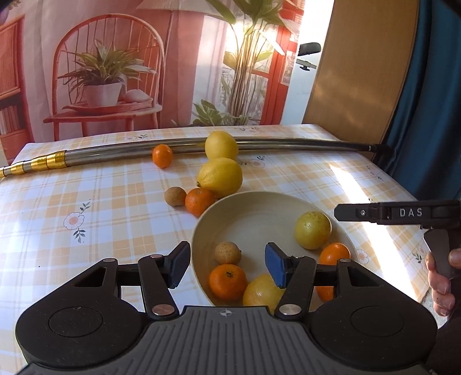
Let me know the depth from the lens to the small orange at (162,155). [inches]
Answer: 12.9
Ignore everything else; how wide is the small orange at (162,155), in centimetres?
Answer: 3.4
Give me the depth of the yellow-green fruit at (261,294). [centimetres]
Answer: 15.3
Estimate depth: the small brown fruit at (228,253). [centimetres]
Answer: 20.4
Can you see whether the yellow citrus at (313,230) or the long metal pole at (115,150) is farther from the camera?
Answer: long metal pole
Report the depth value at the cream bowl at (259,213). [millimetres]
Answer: 283
